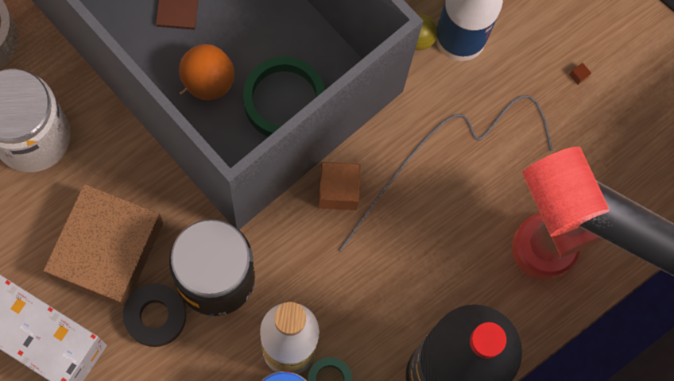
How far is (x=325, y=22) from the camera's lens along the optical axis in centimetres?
148.2

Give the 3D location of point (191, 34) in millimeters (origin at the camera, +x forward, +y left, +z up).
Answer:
(1471, 174, 187)

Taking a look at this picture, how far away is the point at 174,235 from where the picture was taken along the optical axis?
1411 millimetres

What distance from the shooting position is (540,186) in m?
1.068

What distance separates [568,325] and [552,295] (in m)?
0.038

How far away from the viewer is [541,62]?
1.484 metres

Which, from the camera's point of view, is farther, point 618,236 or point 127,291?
point 127,291

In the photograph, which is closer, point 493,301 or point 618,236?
point 618,236

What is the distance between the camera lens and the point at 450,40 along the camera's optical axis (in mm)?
1433

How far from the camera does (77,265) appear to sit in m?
1.351

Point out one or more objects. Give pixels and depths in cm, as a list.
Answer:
- block (339, 186): 138.8 cm
- jar (212, 267): 127.9 cm

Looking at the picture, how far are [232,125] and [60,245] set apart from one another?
0.804 feet

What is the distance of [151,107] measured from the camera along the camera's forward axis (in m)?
1.283

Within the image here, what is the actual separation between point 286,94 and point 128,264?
27.9 cm

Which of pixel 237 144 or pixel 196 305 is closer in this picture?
pixel 196 305

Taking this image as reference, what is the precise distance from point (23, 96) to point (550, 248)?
592 mm

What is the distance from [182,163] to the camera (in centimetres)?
139.0

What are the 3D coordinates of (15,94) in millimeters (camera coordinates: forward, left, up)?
(1319, 346, 104)
